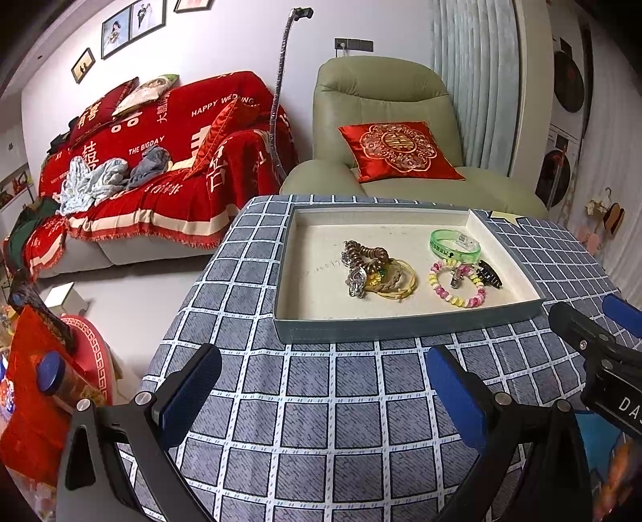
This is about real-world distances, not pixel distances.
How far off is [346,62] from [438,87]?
514 mm

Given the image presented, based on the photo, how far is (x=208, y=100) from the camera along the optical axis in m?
1.06

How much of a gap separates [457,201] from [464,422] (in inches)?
29.47

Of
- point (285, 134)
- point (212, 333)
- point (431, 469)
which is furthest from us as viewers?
point (285, 134)

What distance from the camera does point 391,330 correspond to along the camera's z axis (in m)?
0.20

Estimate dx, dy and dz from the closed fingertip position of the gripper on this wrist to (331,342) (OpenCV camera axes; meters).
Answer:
(0.007, 0.025, 0.083)

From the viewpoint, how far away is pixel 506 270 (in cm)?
26.5

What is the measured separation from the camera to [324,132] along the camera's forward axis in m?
1.02

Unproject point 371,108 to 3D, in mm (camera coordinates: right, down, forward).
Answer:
(227, -798, 978)

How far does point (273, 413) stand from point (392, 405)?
3.63 inches

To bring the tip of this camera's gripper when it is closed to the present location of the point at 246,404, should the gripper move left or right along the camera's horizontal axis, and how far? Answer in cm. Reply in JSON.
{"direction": "left", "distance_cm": 6.1}

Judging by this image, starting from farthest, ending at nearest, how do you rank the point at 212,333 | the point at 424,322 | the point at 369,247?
the point at 369,247 > the point at 212,333 > the point at 424,322

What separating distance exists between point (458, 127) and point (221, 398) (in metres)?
1.52

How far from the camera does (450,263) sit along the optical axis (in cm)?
27.1

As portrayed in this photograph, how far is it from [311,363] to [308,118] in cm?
160.9

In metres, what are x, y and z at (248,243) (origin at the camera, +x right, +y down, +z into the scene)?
(-0.105, -0.043, 0.330)

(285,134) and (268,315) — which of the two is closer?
(268,315)

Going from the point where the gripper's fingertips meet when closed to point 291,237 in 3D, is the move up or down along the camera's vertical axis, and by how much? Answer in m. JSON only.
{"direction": "up", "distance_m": 0.082}

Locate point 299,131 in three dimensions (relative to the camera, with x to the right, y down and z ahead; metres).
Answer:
(-0.160, -0.941, 1.424)

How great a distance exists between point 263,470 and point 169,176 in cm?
124.5

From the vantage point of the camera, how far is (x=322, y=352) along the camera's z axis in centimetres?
20.8

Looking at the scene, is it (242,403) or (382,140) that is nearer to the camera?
(242,403)

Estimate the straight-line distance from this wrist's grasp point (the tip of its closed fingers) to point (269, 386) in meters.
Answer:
0.09

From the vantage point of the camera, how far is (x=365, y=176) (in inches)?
32.68

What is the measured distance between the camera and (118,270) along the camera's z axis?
1.18 m

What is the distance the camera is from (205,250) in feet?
3.08
